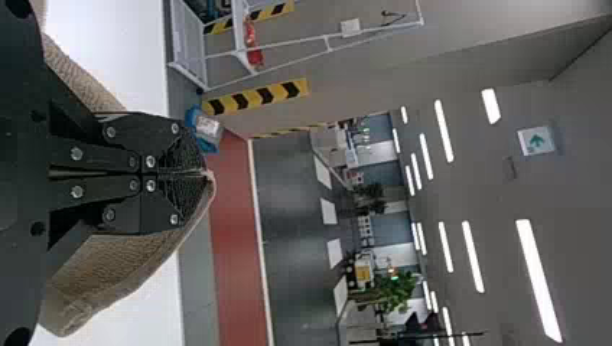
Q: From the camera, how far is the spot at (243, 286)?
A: 2.47 meters
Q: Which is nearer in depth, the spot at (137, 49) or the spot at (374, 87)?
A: the spot at (137, 49)
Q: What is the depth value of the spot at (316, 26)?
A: 2.20 meters
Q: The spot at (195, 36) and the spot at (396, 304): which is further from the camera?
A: the spot at (396, 304)
